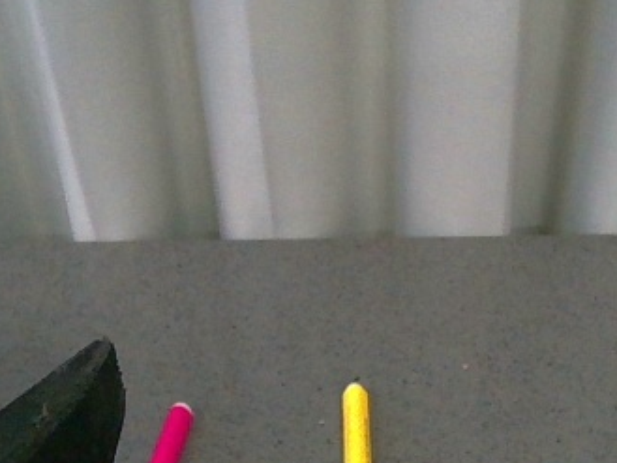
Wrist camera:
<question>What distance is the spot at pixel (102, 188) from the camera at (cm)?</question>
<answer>63.9</answer>
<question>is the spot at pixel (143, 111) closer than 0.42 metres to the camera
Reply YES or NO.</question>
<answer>NO</answer>
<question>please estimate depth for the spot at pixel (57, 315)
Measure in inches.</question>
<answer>22.6</answer>
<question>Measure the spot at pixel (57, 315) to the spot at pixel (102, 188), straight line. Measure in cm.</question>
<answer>11.9</answer>
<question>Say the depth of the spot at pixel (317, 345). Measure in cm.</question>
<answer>52.5</answer>
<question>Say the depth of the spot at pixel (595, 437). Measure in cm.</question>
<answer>43.7</answer>
